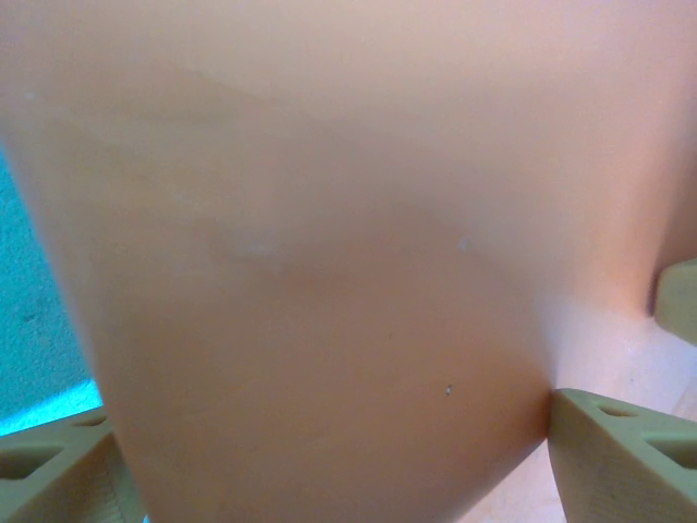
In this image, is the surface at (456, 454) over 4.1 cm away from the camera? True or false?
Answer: True.
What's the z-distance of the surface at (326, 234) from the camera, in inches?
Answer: Somewhere near 2.8 in.
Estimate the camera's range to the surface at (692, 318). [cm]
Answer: That's 9.6 cm.
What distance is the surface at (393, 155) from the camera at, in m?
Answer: 0.073 m from the camera.
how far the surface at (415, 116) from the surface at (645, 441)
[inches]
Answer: Straight line: 2.6 in.
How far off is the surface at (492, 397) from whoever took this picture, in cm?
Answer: Around 9.0 cm.
